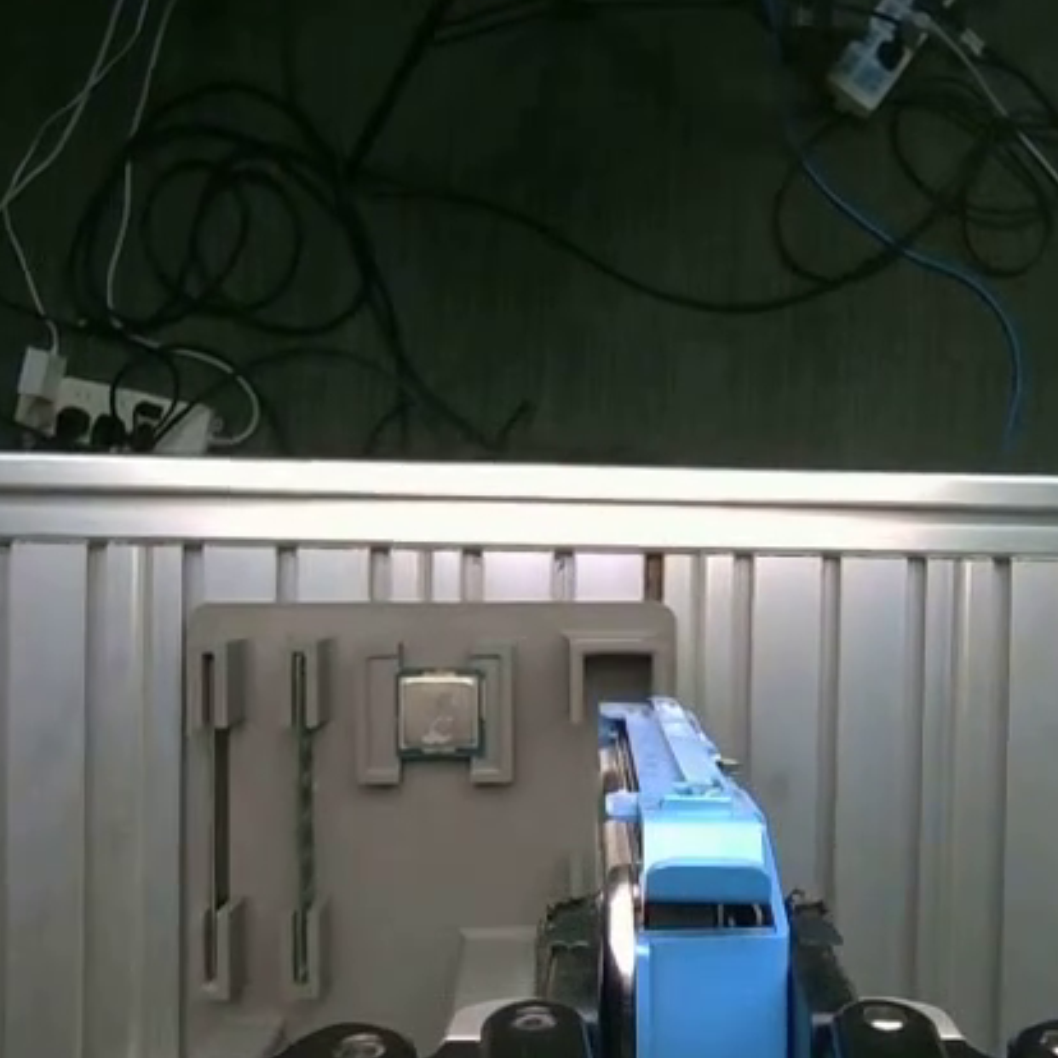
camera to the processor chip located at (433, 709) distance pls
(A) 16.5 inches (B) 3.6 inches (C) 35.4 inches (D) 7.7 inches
A
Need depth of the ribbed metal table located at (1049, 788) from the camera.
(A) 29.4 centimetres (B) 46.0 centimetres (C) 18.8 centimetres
B
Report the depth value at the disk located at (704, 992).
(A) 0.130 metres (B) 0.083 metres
A
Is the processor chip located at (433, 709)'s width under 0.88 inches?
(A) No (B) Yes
A
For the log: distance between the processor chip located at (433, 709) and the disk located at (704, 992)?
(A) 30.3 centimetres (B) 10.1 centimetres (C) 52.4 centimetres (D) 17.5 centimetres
A
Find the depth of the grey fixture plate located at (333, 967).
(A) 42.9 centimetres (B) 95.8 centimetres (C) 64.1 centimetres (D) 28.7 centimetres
A
